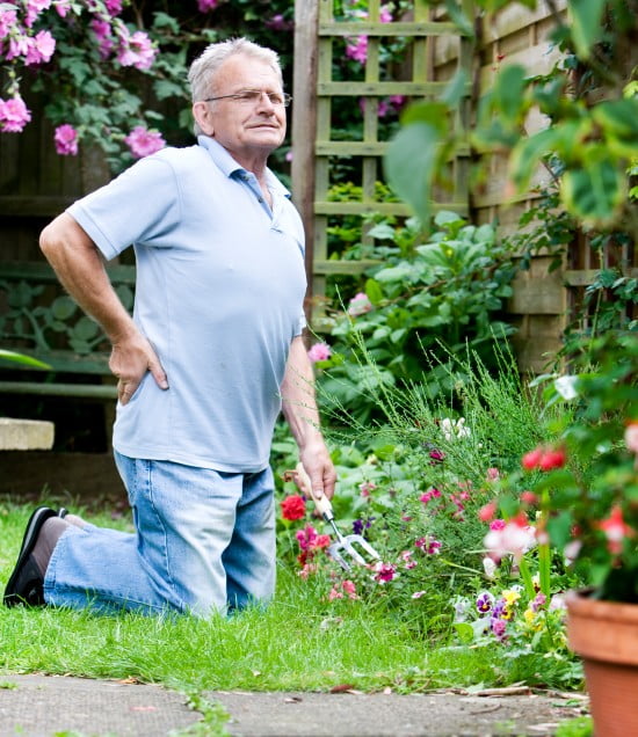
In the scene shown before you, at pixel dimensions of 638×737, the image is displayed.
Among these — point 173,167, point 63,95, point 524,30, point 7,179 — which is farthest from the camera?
point 7,179

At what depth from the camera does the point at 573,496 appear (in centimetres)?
300

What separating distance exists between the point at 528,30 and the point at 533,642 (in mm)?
4387

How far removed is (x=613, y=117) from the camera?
2.36 meters

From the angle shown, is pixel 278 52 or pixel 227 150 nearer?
pixel 227 150

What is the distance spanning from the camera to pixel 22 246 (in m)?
12.2

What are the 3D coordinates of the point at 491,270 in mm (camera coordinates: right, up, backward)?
(657, 374, -8709)

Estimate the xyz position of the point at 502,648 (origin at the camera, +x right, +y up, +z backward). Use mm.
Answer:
(372, -566, -4612)

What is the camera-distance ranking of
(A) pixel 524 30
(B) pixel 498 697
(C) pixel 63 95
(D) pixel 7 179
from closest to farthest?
(B) pixel 498 697, (A) pixel 524 30, (C) pixel 63 95, (D) pixel 7 179

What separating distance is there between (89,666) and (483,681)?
891mm

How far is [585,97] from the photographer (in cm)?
726

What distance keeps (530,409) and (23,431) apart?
326 cm

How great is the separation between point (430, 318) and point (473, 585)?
3.20 m

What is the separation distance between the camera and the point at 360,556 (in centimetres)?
613

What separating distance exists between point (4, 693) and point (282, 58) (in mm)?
7398

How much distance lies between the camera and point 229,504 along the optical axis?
5.99 m

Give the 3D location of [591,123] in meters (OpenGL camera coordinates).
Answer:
(0.29, 0.26, -2.40)

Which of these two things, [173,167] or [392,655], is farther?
[173,167]

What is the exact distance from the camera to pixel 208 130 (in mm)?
6279

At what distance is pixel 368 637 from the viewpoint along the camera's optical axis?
5.27m

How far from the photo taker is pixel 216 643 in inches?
190

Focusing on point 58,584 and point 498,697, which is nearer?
point 498,697

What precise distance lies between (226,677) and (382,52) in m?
6.75
